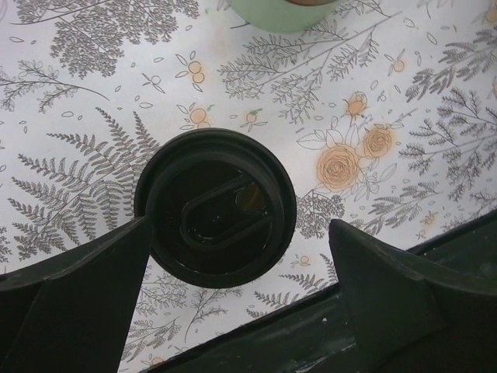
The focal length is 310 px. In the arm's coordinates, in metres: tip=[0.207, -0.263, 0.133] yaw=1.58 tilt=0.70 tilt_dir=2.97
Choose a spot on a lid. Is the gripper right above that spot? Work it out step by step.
Lid: pixel (216, 194)
Going straight down, the gripper lands at: (237, 221)
Error right in the image ≈ -0.011 m
Error up in the image ≈ 0.015 m
Image right, in the arm's axes = (cos(yaw), sin(yaw)) = (cos(1.58), sin(1.58)) = (-0.009, 1.000)
Image up, in the arm's axes = (-sin(yaw), cos(yaw)) = (-1.000, -0.009)
Move = error right · image right + error up · image up = -0.011 · (-0.009, 1.000) + 0.015 · (-1.000, -0.009) = (-0.015, -0.011) m
Target = tip + move = (0.207, -0.263) + (-0.015, -0.011) = (0.192, -0.274) m
Length of the move = √((-0.015)² + (-0.011)²) = 0.019 m
Lined up (within 0.02 m)? 0.019 < 0.02, so yes
